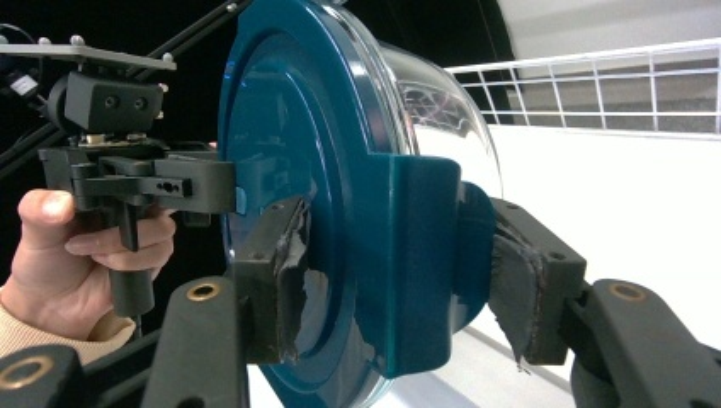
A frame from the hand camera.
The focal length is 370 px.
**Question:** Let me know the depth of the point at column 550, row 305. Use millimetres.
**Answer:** 68 millimetres.

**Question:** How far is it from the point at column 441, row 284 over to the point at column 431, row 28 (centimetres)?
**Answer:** 144.6 centimetres.

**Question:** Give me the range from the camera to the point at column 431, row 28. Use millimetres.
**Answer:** 1342 millimetres.

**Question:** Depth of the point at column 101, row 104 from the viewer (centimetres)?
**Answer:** 20.7 centimetres.

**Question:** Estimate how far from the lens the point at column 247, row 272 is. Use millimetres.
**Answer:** 64 millimetres.

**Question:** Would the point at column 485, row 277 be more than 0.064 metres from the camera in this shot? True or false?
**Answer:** True.

